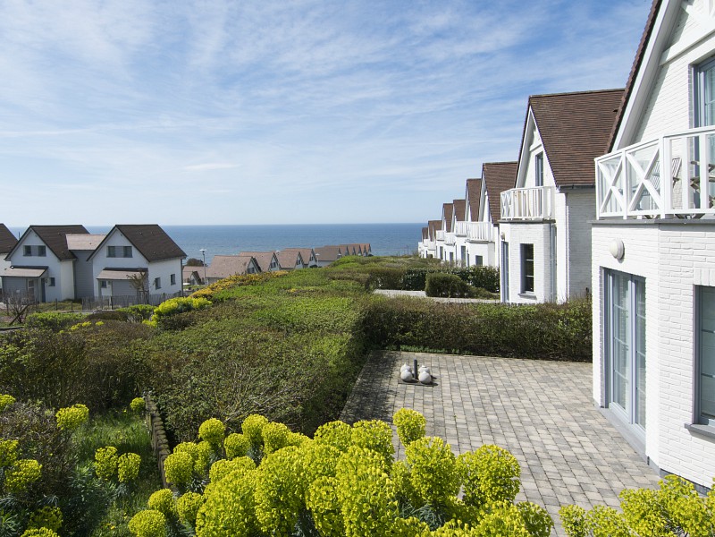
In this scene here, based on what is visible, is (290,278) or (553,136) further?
(290,278)

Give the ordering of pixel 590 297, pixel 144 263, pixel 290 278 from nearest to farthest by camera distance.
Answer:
1. pixel 590 297
2. pixel 290 278
3. pixel 144 263

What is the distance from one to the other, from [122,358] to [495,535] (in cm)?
871

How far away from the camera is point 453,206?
4728 centimetres

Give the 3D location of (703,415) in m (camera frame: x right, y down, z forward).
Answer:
(4.36, 1.85, 6.09)

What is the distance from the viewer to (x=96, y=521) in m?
4.88

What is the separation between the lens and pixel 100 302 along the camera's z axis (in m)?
41.0

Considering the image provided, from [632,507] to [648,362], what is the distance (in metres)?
4.52

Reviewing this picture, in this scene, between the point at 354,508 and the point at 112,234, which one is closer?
the point at 354,508

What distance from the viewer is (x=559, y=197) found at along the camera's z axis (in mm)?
16672

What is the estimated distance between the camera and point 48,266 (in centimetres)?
4744

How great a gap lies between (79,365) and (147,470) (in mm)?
3031

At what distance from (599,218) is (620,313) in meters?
1.80

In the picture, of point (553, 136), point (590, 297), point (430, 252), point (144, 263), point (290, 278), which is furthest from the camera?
point (430, 252)

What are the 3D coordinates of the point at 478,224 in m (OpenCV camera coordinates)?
(7.69, -2.81, 30.70)

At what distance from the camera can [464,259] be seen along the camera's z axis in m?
37.1

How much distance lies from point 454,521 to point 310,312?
999cm

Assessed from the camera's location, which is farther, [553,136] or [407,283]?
[407,283]

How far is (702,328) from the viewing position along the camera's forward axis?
6055 mm

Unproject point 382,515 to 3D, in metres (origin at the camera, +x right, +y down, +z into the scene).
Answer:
(0.15, 1.44, 2.81)

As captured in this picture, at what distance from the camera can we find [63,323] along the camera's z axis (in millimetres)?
21344

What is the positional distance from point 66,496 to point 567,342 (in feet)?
39.5

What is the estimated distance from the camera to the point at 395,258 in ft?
152
